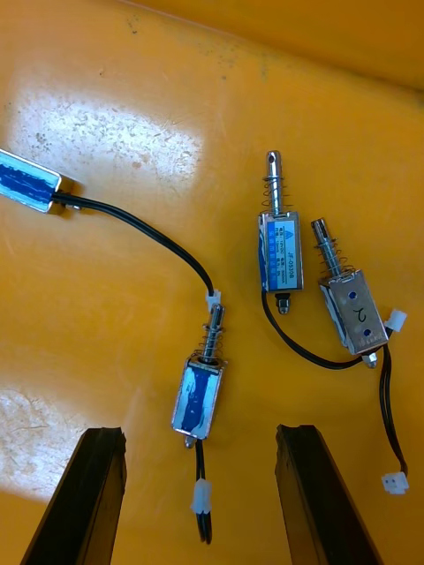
Operator: Under 8.2cm from the camera, pixel (316, 372)?
Robot: no
Operator: Looking at this photo, what's the depth of pixel (204, 473) (centimeters)? Round it.
Robot: roughly 15cm
Operator: Is pixel (270, 409) nearer to the point the photo was taken from than pixel (21, 191)?
Robot: no
Operator: How far apart are pixel (51, 48) and pixel (238, 401) in real space, point to point (centimeters)? Round it.
Robot: roughly 16cm
Operator: How far from the camera would you say pixel (307, 305) is (centimeters)? Round it.
Robot: roughly 14cm
